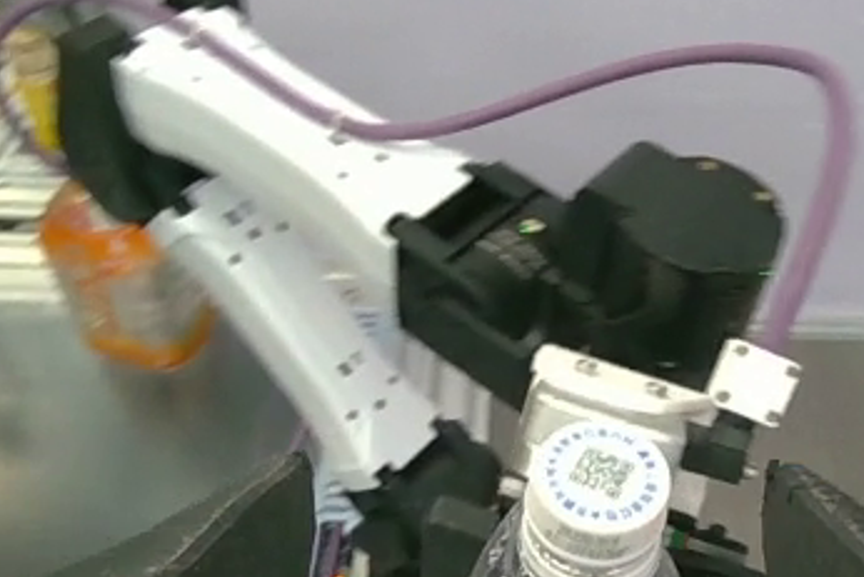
(1) If the hand sits mid-frame, which side of it, right or left, has more room to spare because of the white cap at 595,498?
Solution: left
(2) If the left and right halves of the photo were swapped, would the white cap at 595,498 end up in the left half?
Solution: yes
